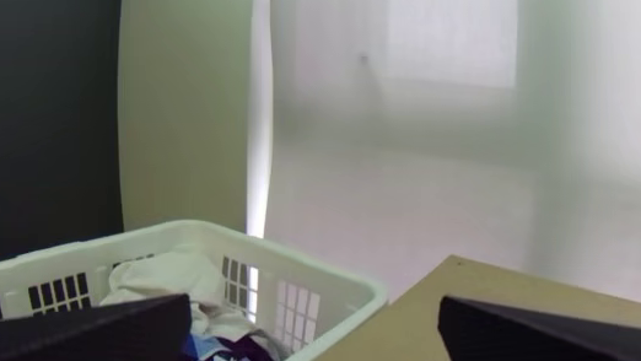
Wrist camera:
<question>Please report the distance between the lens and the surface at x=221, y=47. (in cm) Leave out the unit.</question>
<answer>85</answer>
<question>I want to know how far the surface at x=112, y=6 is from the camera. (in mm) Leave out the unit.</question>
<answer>1029</answer>
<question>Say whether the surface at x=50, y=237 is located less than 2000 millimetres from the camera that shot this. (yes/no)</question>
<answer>yes</answer>
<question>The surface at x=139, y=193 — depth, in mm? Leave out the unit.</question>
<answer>1105</answer>
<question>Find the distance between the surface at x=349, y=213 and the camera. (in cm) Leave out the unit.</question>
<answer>74</answer>
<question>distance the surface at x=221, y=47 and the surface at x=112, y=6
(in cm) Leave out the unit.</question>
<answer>47</answer>
